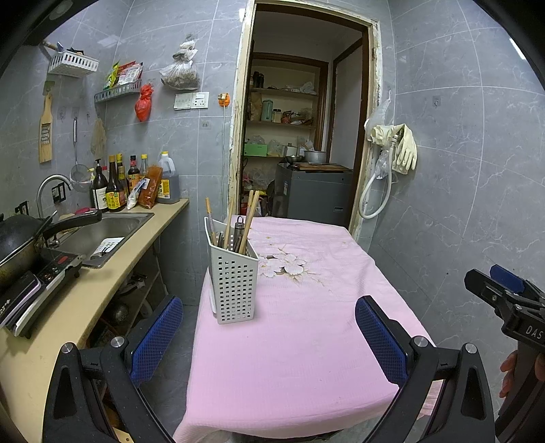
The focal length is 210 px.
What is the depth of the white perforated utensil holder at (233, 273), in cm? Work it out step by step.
True size ≈ 7.3 cm
Edge pixels: (209, 271), (257, 266)
Apparent size = sqrt((257 - 209)^2 + (271 - 266)^2) = 48 px
Distance from the camera = focal length * true size / apparent size = 210 * 7.3 / 48 = 31.9 cm
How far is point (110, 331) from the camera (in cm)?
53.0
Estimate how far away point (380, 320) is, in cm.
8.2
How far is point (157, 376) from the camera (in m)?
0.785
